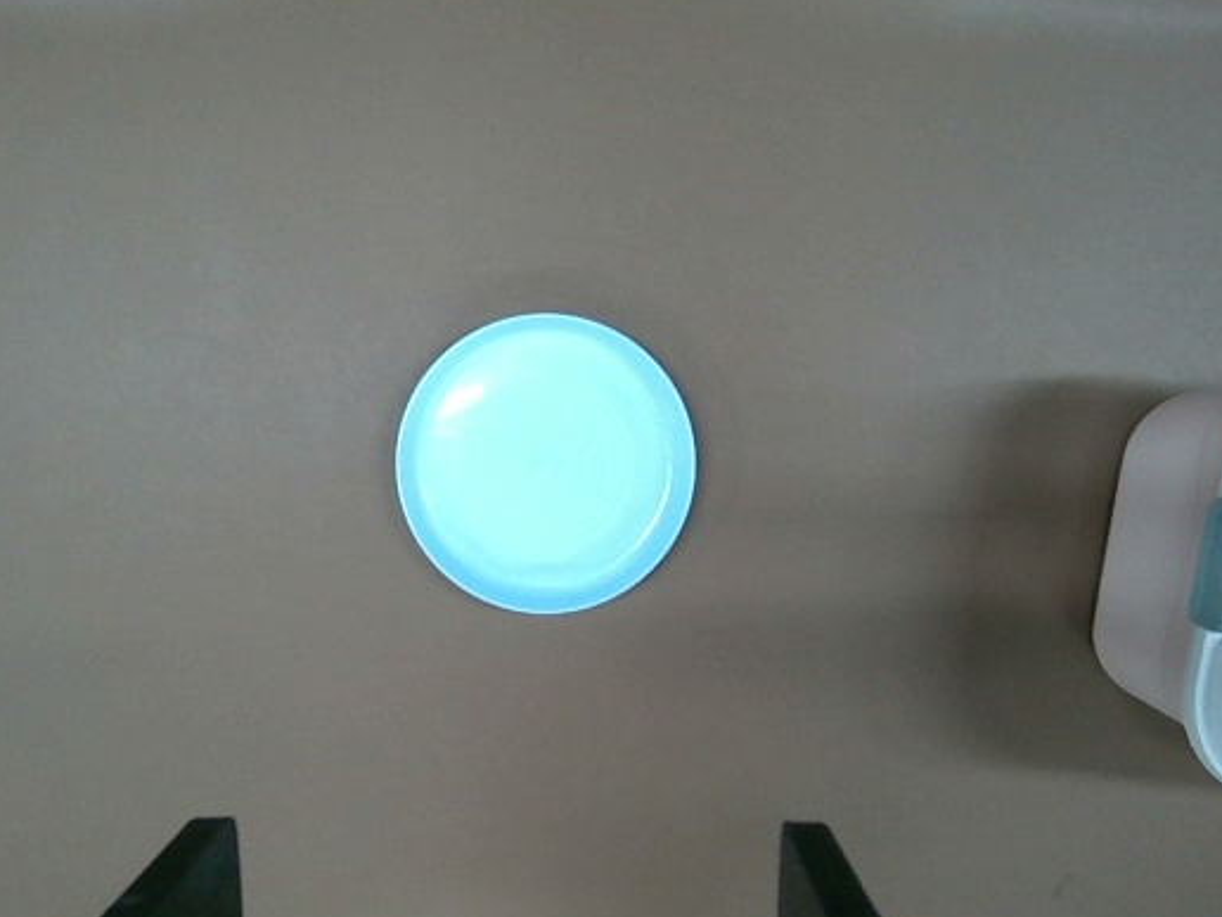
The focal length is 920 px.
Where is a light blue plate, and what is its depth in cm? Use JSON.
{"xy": [545, 446], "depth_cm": 58.2}
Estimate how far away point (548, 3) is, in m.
0.56
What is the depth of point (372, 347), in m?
0.58
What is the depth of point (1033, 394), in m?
0.58
